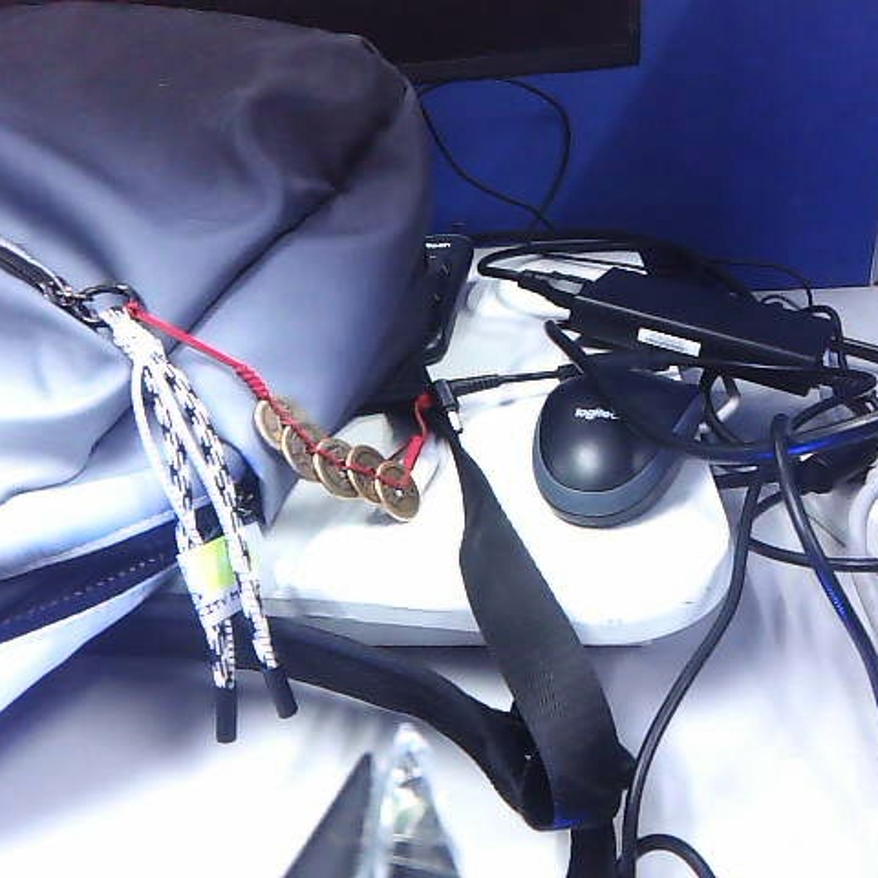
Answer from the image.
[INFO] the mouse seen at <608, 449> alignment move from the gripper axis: right: 0.060 metres / down: 0.086 metres
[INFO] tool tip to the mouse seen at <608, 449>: 0.229 metres
